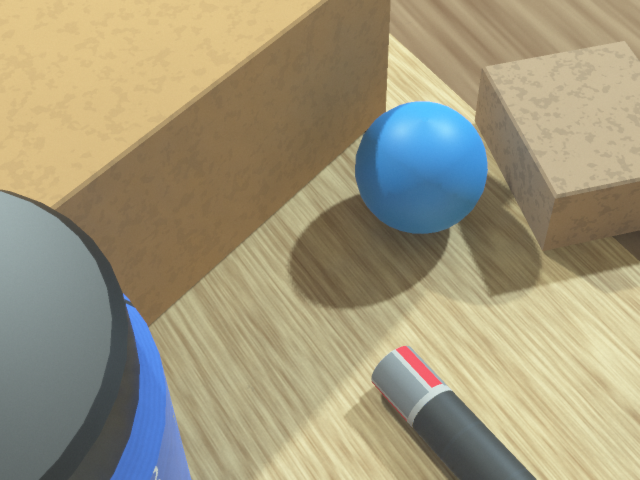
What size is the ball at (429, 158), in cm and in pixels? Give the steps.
Physical size ≈ 3.9 cm
Edges: (374, 214), (467, 121)
Apparent size = √((467 − 374)² + (214 − 121)²) = 132 px
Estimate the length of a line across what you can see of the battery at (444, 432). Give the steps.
Physical size ≈ 1.4 cm
Edges: (430, 447), (469, 409)
Apparent size = √((469 − 430)² + (447 − 409)²) = 54 px
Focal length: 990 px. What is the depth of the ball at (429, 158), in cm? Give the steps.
Distance from the camera = focal length × physical size / apparent size = 990 × 3.9 / 132 = 29.2 cm
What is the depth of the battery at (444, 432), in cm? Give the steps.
Distance from the camera = focal length × physical size / apparent size = 990 × 1.4 / 54 = 25.7 cm
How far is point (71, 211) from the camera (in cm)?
23.4
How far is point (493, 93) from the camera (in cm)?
31.6
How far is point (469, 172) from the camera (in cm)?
28.4
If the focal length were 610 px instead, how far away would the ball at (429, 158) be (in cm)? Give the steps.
Distance from the camera = focal length × physical size / apparent size = 610 × 3.9 / 132 = 18.0 cm
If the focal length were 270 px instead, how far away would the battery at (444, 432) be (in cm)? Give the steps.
Distance from the camera = focal length × physical size / apparent size = 270 × 1.4 / 54 = 7.0 cm
